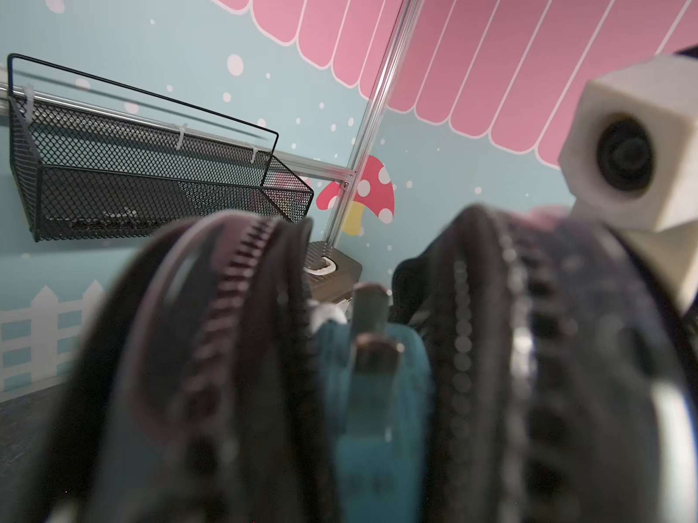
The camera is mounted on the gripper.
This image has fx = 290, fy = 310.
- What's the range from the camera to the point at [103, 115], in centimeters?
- 39.8 centimeters
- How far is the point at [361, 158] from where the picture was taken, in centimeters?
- 85.5 centimeters
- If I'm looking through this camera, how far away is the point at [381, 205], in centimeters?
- 84.8 centimeters
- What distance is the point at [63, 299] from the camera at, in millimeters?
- 500 millimeters
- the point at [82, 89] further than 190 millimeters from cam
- yes
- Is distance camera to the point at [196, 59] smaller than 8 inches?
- no
